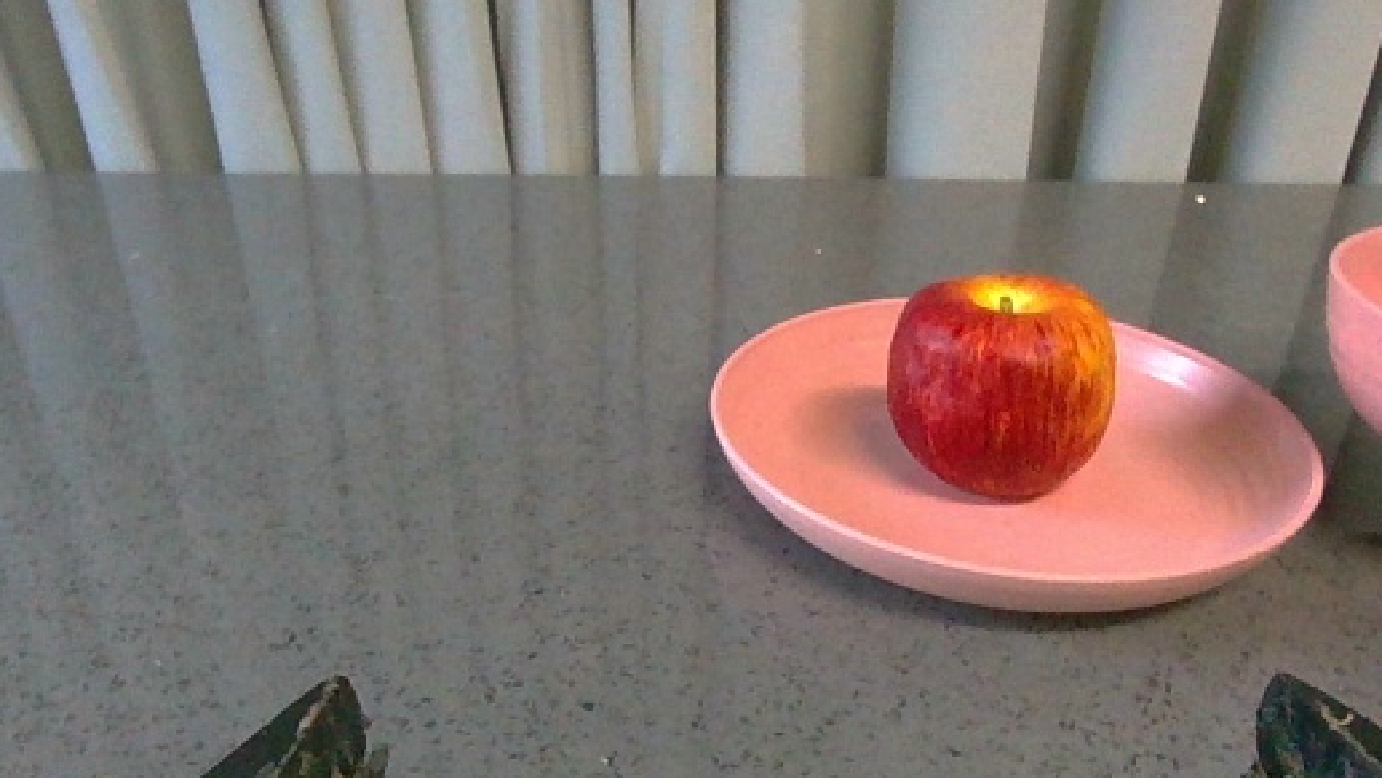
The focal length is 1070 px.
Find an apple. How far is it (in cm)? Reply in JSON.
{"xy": [1001, 372], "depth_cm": 31.1}
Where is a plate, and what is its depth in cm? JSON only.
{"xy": [1204, 477], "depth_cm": 35.5}
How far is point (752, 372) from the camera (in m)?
0.388
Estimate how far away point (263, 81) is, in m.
0.687
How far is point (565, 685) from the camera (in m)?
0.277
